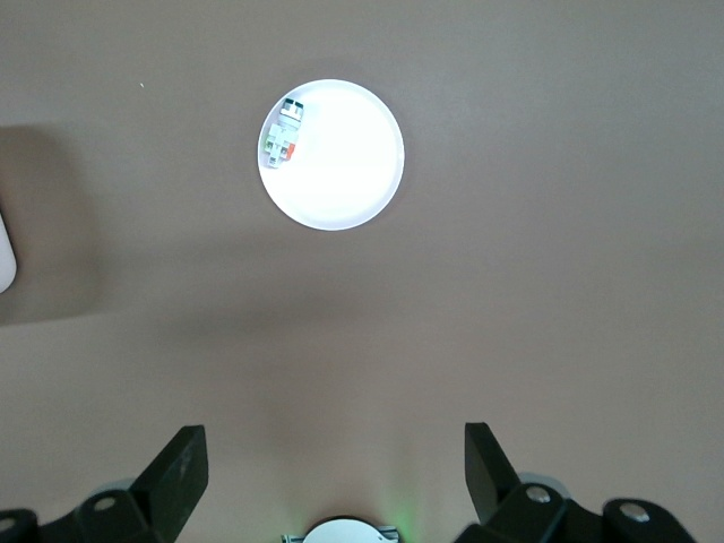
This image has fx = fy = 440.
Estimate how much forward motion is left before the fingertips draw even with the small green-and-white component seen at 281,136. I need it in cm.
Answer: 38.5 cm
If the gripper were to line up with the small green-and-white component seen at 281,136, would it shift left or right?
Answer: Left
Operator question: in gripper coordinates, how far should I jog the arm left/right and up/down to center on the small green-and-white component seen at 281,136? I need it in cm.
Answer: Left: 8.6 cm; up: 18.1 cm
